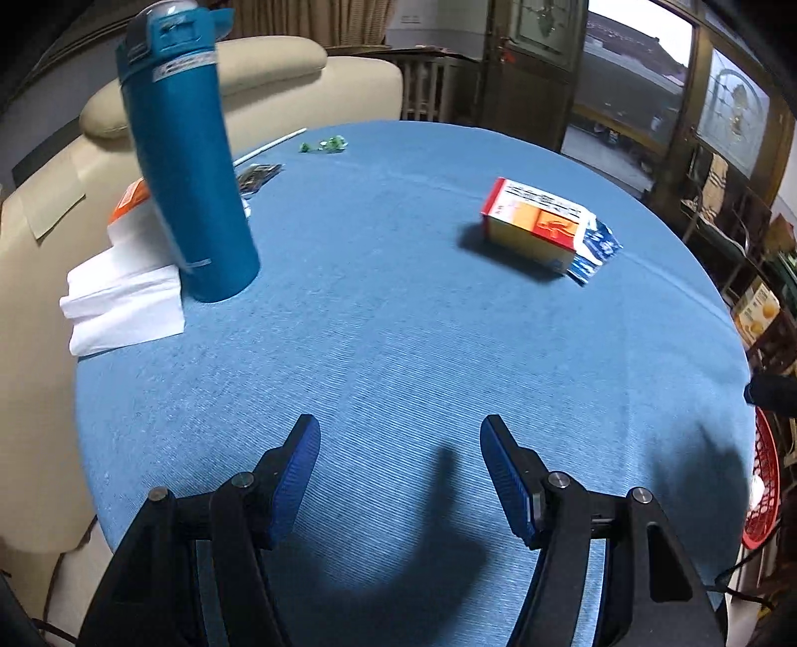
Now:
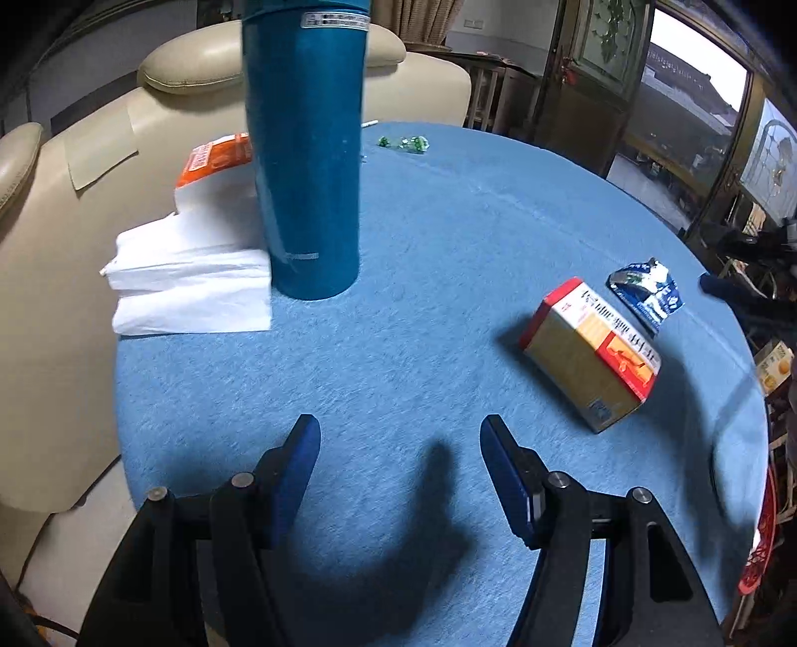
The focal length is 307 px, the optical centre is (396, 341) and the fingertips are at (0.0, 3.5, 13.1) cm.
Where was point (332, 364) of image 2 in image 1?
[228, 351]
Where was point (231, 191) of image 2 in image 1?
[149, 220]
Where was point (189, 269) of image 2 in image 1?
[119, 291]
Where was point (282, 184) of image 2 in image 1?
[174, 210]
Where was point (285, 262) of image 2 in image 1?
[190, 272]
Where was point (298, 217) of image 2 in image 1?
[192, 233]
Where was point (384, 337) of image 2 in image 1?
[272, 321]
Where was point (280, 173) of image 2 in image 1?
[170, 201]
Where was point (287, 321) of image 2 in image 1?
[197, 322]
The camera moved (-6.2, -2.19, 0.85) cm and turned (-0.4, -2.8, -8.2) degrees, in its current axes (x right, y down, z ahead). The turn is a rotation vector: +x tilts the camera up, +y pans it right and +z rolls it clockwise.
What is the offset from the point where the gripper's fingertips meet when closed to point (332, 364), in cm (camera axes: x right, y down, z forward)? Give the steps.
Match in image 1: (228, 351)
Lens distortion: too large to triangulate
Depth by eye: about 17.1 cm
Right of the camera = (x - centre x) * depth / focal length = (332 - 396) * 17.1 / 307 = -3.6 cm
Down from the camera = (y - centre y) * depth / focal length = (364 - 341) * 17.1 / 307 = 1.3 cm
From the fingertips = (right, down, depth) - fingertips = (-3.6, 1.3, 17.1) - (0.0, 3.5, 13.1) = (-3.6, -2.2, 4.0) cm
Between the fingers? no
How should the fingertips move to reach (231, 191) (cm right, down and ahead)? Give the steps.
Match in image 1: (149, 220)
Lens distortion: too large to triangulate
Depth by eye: about 18.5 cm
Right of the camera: about -12.4 cm
Down from the camera: about -11.2 cm
From the fingertips = (right, down, depth) - fingertips = (-12.4, -11.2, 18.5) - (0.0, 3.5, 13.1) = (-12.4, -14.7, 5.4) cm
Between the fingers? no
